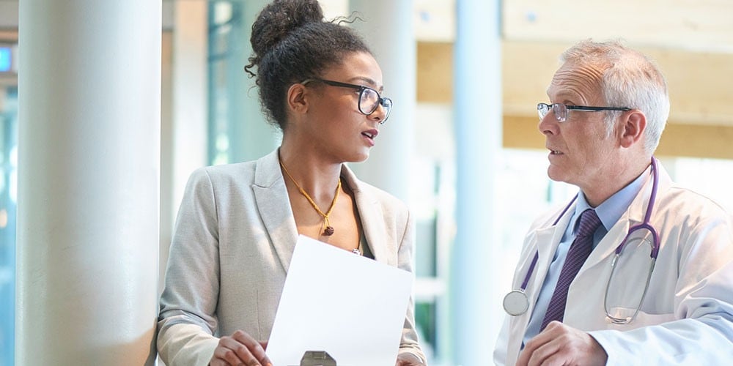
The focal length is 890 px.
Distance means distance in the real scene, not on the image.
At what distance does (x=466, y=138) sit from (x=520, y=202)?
312 cm

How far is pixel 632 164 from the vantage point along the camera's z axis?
2.39 meters

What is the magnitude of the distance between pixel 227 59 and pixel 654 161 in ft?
12.6

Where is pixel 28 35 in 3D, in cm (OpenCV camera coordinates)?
(-79, -35, 209)

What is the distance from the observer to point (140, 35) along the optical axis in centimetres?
214

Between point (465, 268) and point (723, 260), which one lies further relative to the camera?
point (465, 268)

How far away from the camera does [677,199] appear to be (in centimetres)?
229

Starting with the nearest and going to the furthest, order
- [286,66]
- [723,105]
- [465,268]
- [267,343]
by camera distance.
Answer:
1. [267,343]
2. [286,66]
3. [465,268]
4. [723,105]

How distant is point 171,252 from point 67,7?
62 cm

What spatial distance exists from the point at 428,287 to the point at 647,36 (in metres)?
3.16

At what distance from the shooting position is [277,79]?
2.34m

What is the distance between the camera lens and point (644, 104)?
2367mm

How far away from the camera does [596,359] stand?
193cm

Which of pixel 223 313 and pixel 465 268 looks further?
pixel 465 268

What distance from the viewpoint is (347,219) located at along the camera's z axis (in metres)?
2.33

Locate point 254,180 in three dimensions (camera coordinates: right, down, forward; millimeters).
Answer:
(-286, -7, 2283)

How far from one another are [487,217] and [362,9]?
7.46ft

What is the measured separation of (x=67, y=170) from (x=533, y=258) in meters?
1.30

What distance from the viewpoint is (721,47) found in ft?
21.7

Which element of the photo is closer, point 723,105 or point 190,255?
point 190,255

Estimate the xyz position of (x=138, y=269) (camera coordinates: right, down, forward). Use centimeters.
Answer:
(-55, 21, 214)

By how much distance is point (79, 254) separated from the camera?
2045 millimetres

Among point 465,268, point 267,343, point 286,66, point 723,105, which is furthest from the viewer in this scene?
point 723,105
